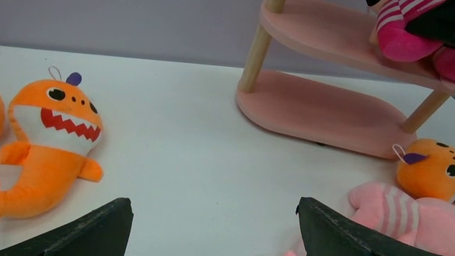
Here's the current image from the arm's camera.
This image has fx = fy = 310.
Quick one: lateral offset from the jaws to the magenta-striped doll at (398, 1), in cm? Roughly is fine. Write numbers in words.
right by twenty-four centimetres

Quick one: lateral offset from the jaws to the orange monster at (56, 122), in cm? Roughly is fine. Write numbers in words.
left by twenty-two centimetres

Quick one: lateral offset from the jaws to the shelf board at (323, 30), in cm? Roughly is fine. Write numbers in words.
right by sixteen centimetres

